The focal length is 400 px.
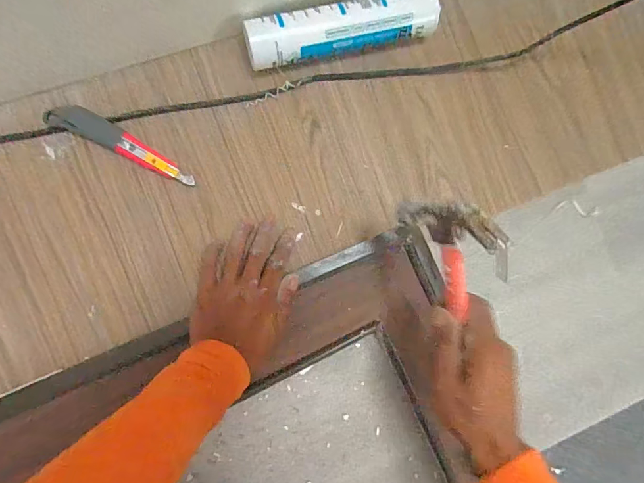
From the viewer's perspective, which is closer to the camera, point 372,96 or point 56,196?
point 56,196

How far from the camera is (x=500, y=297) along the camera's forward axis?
1.654 feet

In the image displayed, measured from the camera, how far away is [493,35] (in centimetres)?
51.9

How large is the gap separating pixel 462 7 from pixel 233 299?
18.18 inches

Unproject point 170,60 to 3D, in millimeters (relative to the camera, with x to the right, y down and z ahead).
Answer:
(-167, -200, 459)

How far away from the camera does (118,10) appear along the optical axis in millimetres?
426

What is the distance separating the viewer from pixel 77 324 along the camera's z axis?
432mm

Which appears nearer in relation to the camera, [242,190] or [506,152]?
[242,190]

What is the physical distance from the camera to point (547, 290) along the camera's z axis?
51.7 centimetres

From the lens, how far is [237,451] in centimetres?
44.7

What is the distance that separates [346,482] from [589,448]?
32.9cm

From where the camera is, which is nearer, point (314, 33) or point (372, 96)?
point (314, 33)

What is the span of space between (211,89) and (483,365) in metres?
0.401

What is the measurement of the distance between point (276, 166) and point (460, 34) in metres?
0.287

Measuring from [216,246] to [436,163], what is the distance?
0.287 m

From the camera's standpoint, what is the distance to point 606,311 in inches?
20.53

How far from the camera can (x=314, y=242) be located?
0.471 meters

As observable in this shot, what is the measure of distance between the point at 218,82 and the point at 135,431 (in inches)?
14.33

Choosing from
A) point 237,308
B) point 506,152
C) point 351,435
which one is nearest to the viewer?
point 237,308

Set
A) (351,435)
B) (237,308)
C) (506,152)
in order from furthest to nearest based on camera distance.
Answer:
(506,152) > (351,435) > (237,308)

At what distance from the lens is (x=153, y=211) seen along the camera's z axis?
45.1 centimetres

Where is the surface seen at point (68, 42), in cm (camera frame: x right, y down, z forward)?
(-26.0, -20.3, 42.8)

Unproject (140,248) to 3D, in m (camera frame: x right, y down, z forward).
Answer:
(-0.201, 0.008, 0.447)
